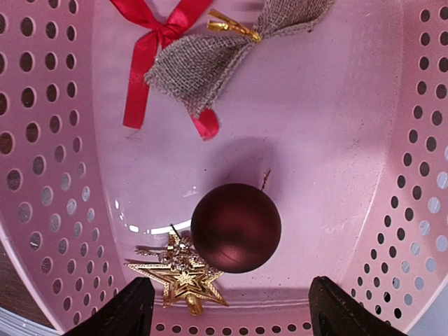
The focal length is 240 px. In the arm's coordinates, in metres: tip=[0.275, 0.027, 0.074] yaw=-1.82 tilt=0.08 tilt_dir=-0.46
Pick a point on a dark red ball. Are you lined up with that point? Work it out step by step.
Dark red ball: at (236, 227)
Going straight down, the gripper lands at: (230, 263)
Error right in the image: about 0.003 m
Error up in the image: about 0.019 m
Image right, in the arm's axes = (cos(yaw), sin(yaw)) = (cos(-1.82), sin(-1.82)) = (-0.247, -0.969)
Image up, in the arm's axes = (-sin(yaw), cos(yaw)) = (0.969, -0.247)
Move = error right * image right + error up * image up = 0.003 * (-0.247, -0.969) + 0.019 * (0.969, -0.247) = (0.018, -0.008) m
New position = tip + move = (0.275, 0.027) + (0.018, -0.008) = (0.293, 0.019) m
Length of the move = sqrt(0.018^2 + (-0.008)^2) = 0.01970 m
Lined up (within 0.02 m)? 0.01970 < 0.02, so yes
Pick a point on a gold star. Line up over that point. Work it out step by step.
Gold star: at (180, 274)
Going straight down, the gripper lands at: (230, 263)
Error right in the image: about -0.036 m
Error up in the image: about -0.047 m
Image right, in the arm's axes = (cos(yaw), sin(yaw)) = (cos(-1.82), sin(-1.82)) = (-0.247, -0.969)
Image up, in the arm's axes = (-sin(yaw), cos(yaw)) = (0.969, -0.247)
Move = error right * image right + error up * image up = -0.036 * (-0.247, -0.969) + (-0.047) * (0.969, -0.247) = (-0.037, 0.046) m
New position = tip + move = (0.275, 0.027) + (-0.037, 0.046) = (0.238, 0.073) m
Length of the move = sqrt((-0.037)^2 + 0.046^2) = 0.059 m
Lined up before moving (within 0.02 m)? 0.059 >= 0.02, so no
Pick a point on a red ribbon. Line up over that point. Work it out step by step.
Red ribbon: at (148, 52)
Going straight down, the gripper lands at: (230, 263)
Error right in the image: about -0.041 m
Error up in the image: about 0.103 m
Image right, in the arm's axes = (cos(yaw), sin(yaw)) = (cos(-1.82), sin(-1.82)) = (-0.247, -0.969)
Image up, in the arm's axes = (-sin(yaw), cos(yaw)) = (0.969, -0.247)
Move = error right * image right + error up * image up = -0.041 * (-0.247, -0.969) + 0.103 * (0.969, -0.247) = (0.110, 0.014) m
New position = tip + move = (0.275, 0.027) + (0.110, 0.014) = (0.385, 0.041) m
Length of the move = sqrt(0.110^2 + 0.014^2) = 0.111 m
Lined up before moving (within 0.02 m)? 0.111 >= 0.02, so no
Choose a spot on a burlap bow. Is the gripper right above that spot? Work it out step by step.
Burlap bow: at (210, 59)
Going straight down, the gripper lands at: (230, 263)
Error right in the image: about -0.008 m
Error up in the image: about 0.096 m
Image right, in the arm's axes = (cos(yaw), sin(yaw)) = (cos(-1.82), sin(-1.82)) = (-0.247, -0.969)
Image up, in the arm's axes = (-sin(yaw), cos(yaw)) = (0.969, -0.247)
Move = error right * image right + error up * image up = -0.008 * (-0.247, -0.969) + 0.096 * (0.969, -0.247) = (0.095, -0.016) m
New position = tip + move = (0.275, 0.027) + (0.095, -0.016) = (0.370, 0.011) m
Length of the move = sqrt(0.095^2 + (-0.016)^2) = 0.096 m
Lined up (within 0.02 m)? 0.096 >= 0.02, so no
